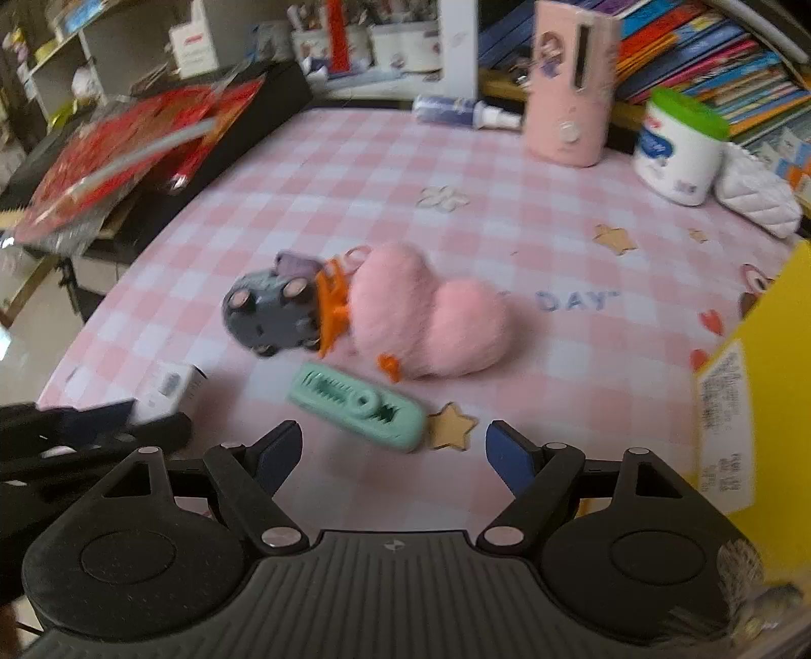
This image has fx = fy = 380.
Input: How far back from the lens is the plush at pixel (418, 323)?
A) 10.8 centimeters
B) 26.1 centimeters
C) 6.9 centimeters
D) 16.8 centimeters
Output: D
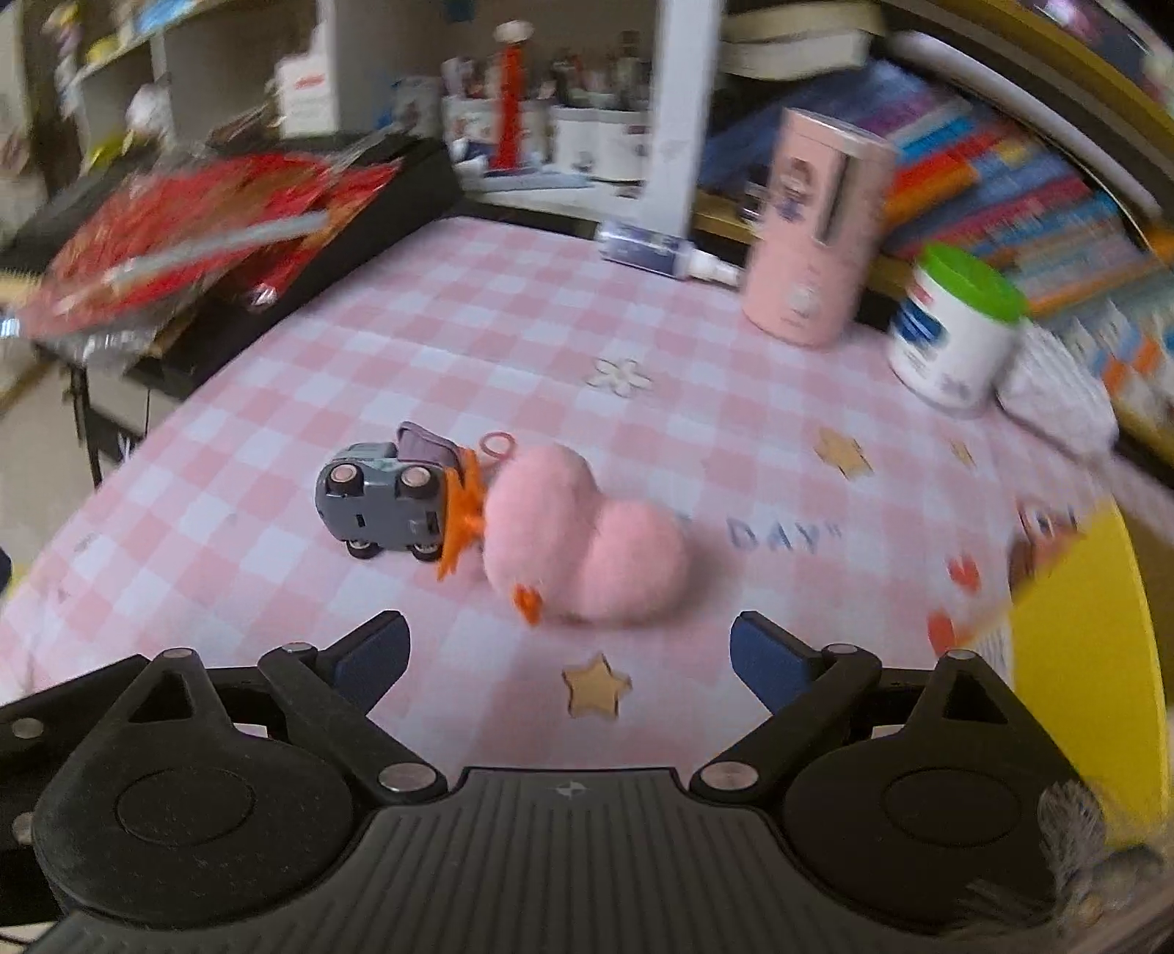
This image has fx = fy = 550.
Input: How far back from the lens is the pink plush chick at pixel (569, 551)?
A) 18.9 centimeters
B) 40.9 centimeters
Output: A
